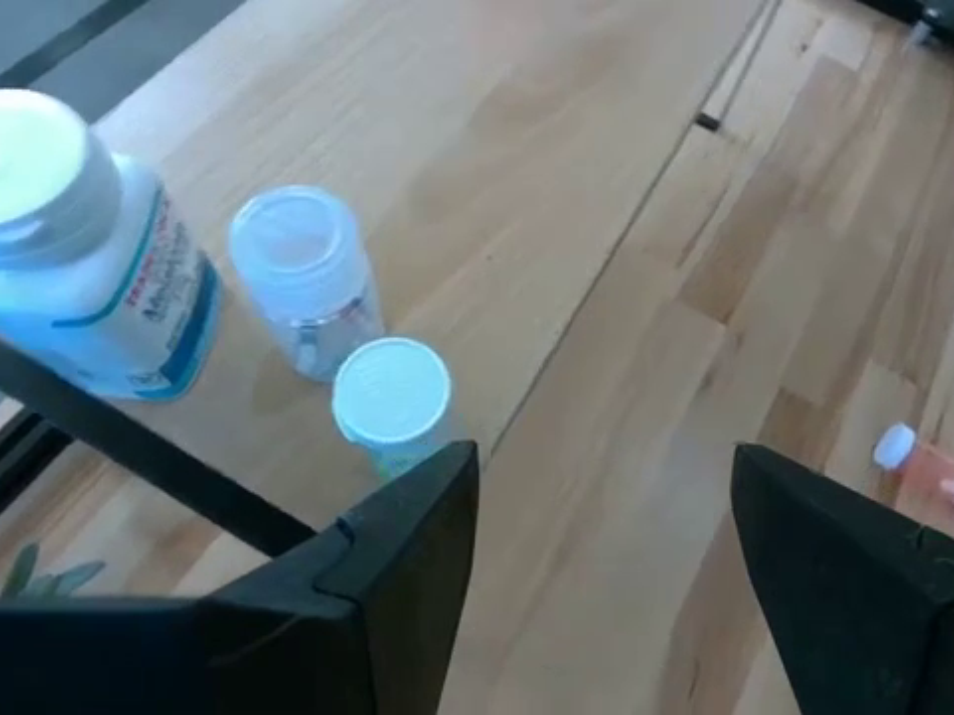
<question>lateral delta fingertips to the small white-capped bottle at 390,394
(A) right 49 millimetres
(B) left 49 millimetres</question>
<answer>(B) left 49 millimetres</answer>
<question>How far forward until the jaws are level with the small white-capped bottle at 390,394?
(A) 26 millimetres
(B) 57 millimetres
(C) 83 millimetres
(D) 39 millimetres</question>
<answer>(D) 39 millimetres</answer>
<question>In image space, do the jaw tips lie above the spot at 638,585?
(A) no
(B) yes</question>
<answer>(B) yes</answer>
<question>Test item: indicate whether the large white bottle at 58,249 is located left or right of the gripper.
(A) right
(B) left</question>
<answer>(B) left</answer>
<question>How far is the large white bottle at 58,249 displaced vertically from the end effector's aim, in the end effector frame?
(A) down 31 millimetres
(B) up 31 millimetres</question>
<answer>(B) up 31 millimetres</answer>
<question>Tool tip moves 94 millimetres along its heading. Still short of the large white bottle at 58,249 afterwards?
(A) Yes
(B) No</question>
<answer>(B) No</answer>
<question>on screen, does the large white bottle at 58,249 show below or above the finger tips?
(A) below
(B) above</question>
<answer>(B) above</answer>
